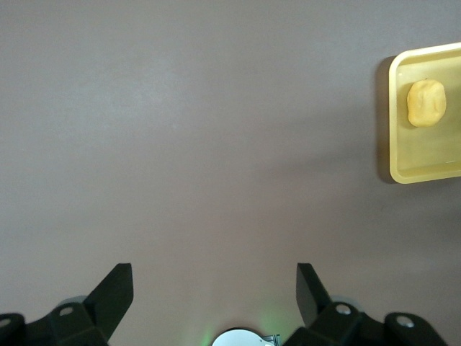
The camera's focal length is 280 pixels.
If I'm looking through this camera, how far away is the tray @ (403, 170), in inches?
Close to 23.4 inches.
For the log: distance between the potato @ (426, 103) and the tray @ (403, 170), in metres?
roughly 0.142 metres
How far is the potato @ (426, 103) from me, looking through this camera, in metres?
It's roughly 0.530 metres from the lens.
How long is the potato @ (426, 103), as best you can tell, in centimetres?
About 9.0 centimetres, I think.
